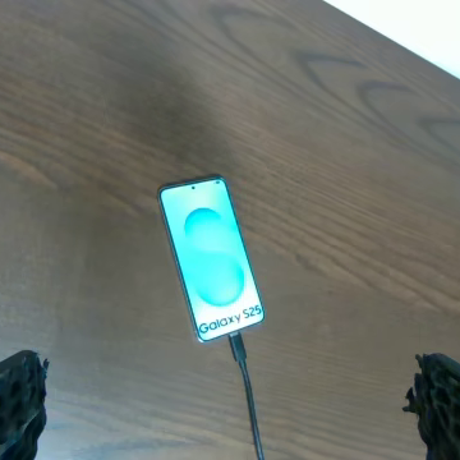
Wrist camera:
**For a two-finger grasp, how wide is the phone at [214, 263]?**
Around 6.8 cm, I'd say.

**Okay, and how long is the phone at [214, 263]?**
Looks like 14.6 cm.

